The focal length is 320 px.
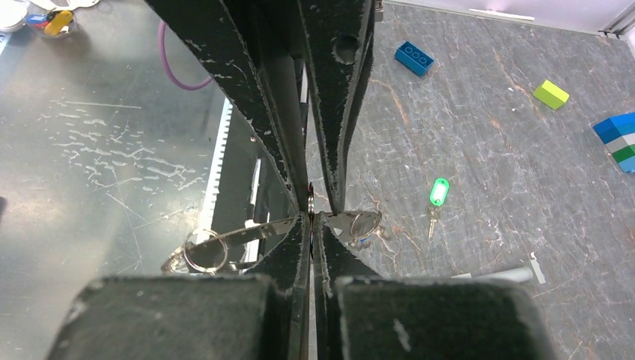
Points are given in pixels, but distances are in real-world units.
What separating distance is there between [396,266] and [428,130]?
237 mm

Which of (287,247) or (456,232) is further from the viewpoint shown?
(456,232)

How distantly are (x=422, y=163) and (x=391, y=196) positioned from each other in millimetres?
83

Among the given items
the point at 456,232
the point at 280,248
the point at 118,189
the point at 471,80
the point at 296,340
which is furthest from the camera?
the point at 471,80

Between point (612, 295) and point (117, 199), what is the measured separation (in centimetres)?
71.2

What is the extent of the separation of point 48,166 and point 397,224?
482mm

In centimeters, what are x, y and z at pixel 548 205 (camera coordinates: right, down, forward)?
(37.5, 4.0, 51.7)

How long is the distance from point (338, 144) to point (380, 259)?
13.86 inches

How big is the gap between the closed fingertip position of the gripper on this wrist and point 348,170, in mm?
347

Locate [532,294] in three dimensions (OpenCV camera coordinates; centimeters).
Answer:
(30.6, 16.0, 45.5)

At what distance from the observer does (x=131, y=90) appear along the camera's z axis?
0.488m

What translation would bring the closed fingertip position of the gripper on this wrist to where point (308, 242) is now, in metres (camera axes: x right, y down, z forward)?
(-0.001, 0.003, -0.044)

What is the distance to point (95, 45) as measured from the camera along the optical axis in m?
0.510

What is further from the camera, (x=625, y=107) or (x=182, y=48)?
(x=625, y=107)

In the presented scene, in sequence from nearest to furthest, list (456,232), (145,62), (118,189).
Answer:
(118,189) → (456,232) → (145,62)

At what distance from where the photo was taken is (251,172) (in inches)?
18.23

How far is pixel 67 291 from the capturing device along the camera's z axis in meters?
0.374

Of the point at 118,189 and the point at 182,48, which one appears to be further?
the point at 182,48

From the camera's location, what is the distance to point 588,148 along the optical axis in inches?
22.72

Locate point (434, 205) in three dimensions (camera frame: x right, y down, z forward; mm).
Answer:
(179, 37, 487)

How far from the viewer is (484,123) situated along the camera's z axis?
1.853 feet

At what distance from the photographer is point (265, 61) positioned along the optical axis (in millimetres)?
103

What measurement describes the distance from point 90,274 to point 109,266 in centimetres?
2.2

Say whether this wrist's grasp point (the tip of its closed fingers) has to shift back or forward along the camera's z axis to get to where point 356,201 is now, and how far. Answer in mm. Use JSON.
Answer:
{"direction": "forward", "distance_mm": 323}

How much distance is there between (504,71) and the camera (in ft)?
2.044

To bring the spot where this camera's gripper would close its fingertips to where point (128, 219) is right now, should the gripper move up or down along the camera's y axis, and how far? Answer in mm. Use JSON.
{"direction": "down", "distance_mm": 32}

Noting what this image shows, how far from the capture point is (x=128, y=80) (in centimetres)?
49.4
